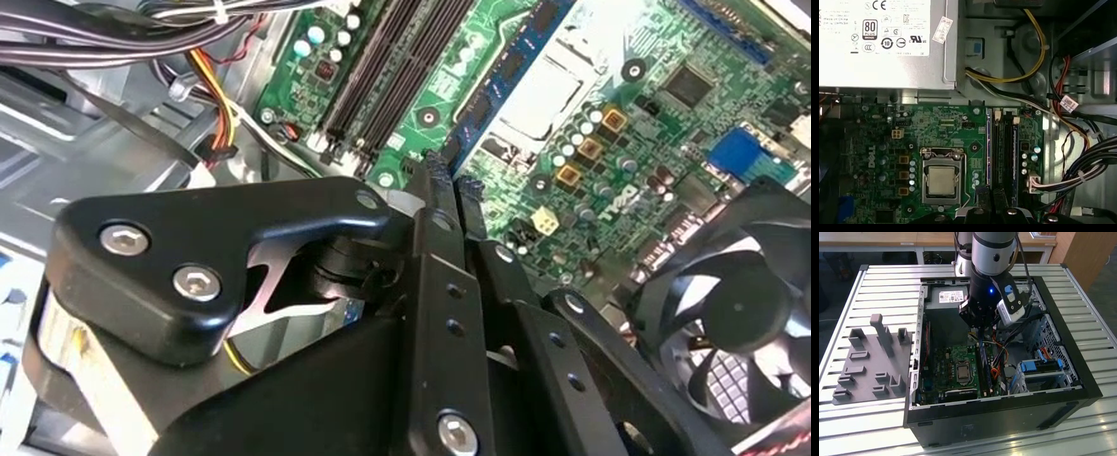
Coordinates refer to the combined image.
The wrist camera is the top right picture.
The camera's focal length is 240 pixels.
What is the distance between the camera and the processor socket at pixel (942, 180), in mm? approximately 275 millimetres
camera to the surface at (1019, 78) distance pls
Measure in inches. approximately 9.8 inches
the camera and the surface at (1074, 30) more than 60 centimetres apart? no
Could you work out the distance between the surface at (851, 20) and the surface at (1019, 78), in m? approximately 0.168 metres
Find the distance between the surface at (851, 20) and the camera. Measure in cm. approximately 13.8 centimetres
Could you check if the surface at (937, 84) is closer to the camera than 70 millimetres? no
